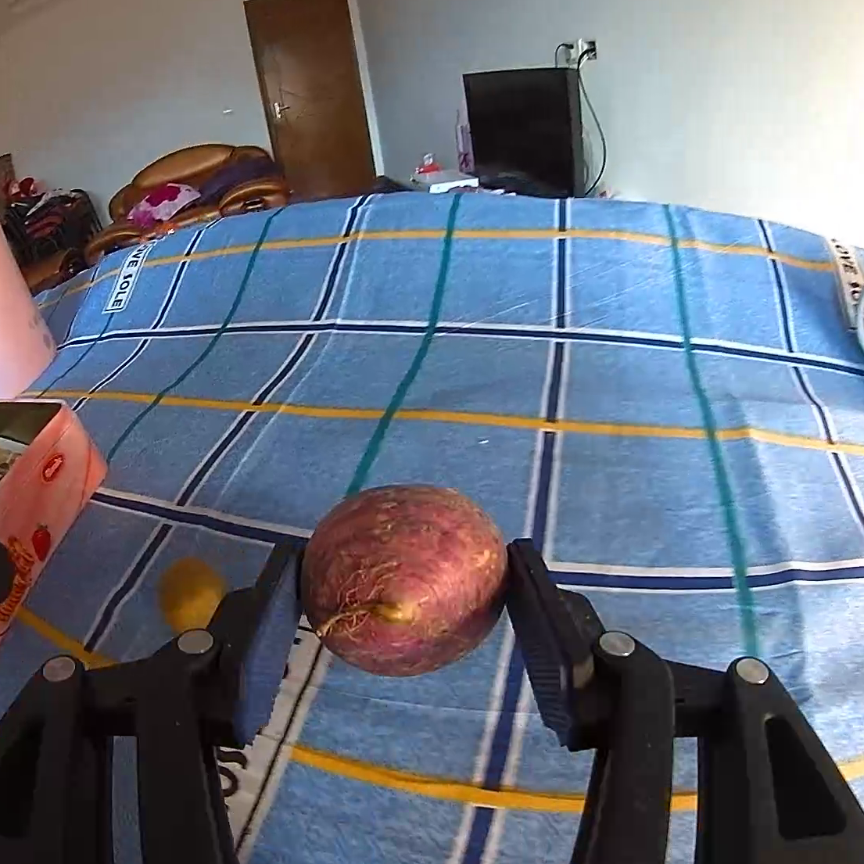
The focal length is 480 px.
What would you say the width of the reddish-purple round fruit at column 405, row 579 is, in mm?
Approximately 44 mm
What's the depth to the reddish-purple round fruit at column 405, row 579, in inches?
Approximately 3.5 in
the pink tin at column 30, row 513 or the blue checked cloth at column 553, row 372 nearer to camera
The pink tin
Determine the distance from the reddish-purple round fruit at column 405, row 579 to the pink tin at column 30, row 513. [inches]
Approximately 7.9 in
